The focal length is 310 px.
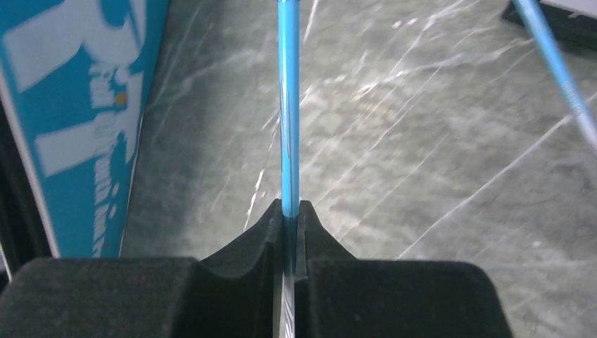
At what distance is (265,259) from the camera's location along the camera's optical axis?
0.079m

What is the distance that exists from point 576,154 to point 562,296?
93 mm

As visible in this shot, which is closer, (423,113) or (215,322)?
(215,322)

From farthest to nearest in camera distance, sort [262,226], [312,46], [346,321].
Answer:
[312,46] → [262,226] → [346,321]

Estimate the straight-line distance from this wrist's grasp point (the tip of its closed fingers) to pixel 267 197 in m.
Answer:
0.137

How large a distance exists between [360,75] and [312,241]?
0.180m

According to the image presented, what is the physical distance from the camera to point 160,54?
32.0cm

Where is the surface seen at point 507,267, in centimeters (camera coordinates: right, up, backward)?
(14.1, -6.9, -20.9)

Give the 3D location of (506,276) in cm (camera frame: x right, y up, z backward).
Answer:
(14.1, -7.5, -21.0)

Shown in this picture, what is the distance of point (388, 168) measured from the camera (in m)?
0.236

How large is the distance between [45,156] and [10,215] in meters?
0.057

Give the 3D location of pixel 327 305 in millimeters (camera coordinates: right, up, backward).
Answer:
(2, -14, -30)

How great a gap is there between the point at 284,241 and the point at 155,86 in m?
0.303

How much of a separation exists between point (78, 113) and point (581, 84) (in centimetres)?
34.2

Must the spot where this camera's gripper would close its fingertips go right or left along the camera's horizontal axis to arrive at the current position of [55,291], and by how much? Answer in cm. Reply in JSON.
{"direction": "left", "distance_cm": 2.0}

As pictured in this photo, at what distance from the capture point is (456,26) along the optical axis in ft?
0.684

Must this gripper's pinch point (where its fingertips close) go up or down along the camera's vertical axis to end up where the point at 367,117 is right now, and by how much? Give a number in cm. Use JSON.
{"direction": "up", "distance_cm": 5.7}

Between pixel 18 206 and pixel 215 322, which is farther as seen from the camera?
pixel 18 206

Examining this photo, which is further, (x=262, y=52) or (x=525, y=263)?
(x=262, y=52)

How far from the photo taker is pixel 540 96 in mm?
193

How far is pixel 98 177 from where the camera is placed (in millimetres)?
269

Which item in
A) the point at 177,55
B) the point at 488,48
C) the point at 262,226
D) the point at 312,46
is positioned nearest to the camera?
the point at 262,226

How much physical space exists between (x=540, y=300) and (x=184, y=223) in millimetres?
316

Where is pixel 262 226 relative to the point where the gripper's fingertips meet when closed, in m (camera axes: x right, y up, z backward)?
(-0.009, -0.002, 0.044)

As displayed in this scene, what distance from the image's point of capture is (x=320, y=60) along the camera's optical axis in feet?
0.820

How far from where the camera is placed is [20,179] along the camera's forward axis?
20.8cm

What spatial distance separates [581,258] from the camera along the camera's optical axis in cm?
19.2
